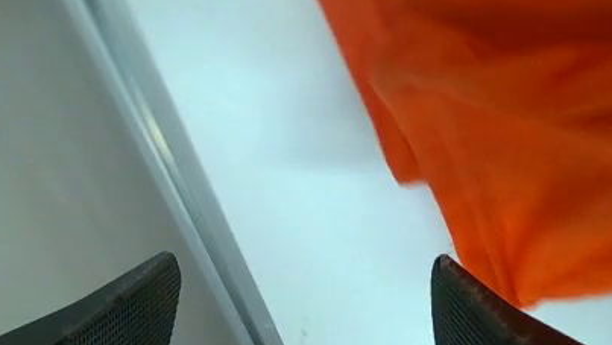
Q1. Seen from the wrist camera, if the metal rail at pixel 166,167 were carried over to a box held by the gripper, which way would the metal rail at pixel 166,167 move, right or left?
A1. Right

Q2. Turn this photo upside down. Is the metal rail at pixel 166,167 then to the left or right of the gripper?
A2. Right

